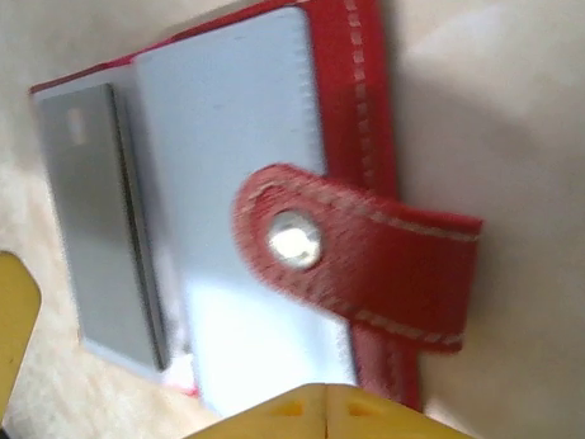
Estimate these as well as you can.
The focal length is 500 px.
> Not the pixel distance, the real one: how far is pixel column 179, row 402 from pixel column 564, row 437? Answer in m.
0.132
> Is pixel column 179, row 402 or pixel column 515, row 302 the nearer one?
pixel column 515, row 302
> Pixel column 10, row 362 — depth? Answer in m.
0.108
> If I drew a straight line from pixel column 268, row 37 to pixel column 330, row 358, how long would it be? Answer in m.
0.063
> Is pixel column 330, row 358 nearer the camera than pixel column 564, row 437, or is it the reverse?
pixel column 564, row 437
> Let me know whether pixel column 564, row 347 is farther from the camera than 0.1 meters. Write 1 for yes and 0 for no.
0
